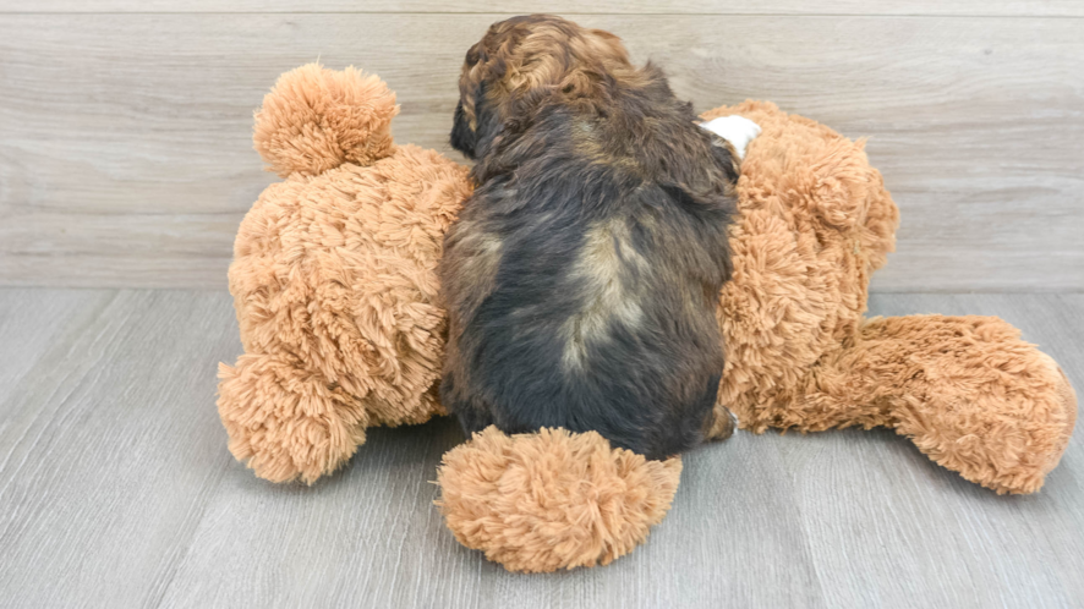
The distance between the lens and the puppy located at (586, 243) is five hundred seventy-two millimetres.
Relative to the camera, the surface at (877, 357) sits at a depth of six hundred sixty-two millimetres.
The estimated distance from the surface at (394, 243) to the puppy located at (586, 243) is one hundred twenty millimetres.
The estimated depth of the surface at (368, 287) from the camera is six hundred seven millimetres.
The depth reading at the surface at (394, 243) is six hundred twenty-two millimetres.
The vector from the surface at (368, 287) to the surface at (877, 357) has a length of three hundred two millimetres.
